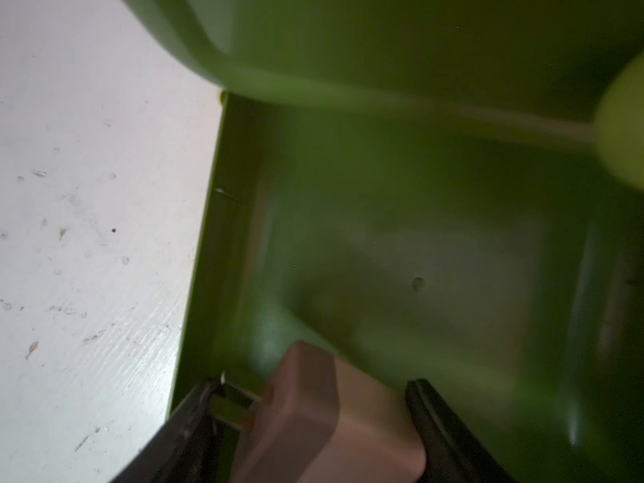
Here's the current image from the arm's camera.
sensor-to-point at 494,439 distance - 127 millimeters
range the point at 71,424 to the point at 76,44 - 198 millimeters
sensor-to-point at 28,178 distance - 151 millimeters
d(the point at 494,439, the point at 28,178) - 274 millimeters
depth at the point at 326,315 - 135 millimeters
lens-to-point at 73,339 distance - 149 millimeters
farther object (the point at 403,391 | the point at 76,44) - the point at 76,44
